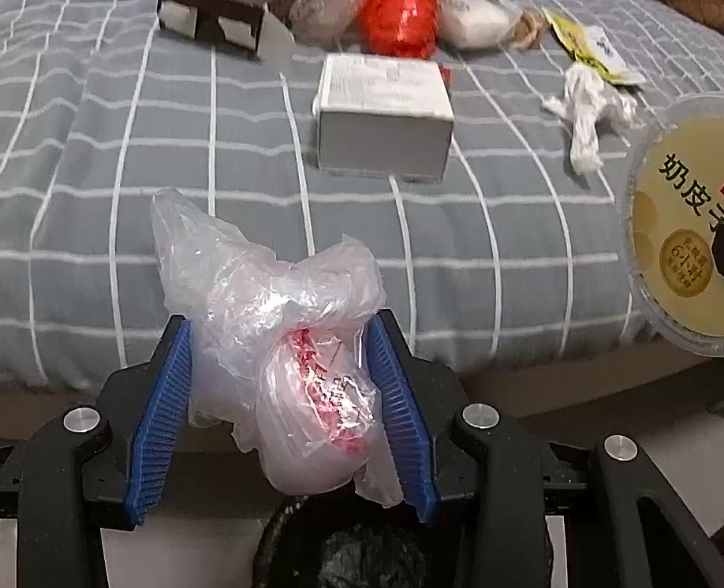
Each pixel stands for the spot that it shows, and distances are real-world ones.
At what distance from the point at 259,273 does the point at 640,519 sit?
0.10 meters

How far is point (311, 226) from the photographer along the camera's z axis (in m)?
0.24

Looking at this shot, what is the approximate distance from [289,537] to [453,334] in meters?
0.29

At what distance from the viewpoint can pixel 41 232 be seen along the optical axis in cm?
20.4

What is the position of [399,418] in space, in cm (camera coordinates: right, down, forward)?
(0.8, 2.4, 9.2)

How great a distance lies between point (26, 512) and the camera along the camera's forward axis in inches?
2.00

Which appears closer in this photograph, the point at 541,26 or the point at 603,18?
the point at 541,26

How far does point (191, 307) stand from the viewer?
0.11m

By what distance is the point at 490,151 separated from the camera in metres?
0.28

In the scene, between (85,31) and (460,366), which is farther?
(85,31)

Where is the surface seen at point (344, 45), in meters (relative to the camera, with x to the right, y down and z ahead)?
(-0.009, -0.192, 0.343)

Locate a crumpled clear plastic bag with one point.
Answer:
[283,349]

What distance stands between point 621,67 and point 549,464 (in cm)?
46.5

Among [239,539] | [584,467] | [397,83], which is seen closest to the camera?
[584,467]

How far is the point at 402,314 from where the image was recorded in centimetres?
24.1

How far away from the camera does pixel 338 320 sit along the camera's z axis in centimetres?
11.6

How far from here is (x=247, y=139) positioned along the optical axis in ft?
0.84

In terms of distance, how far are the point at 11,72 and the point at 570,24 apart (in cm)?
52.7
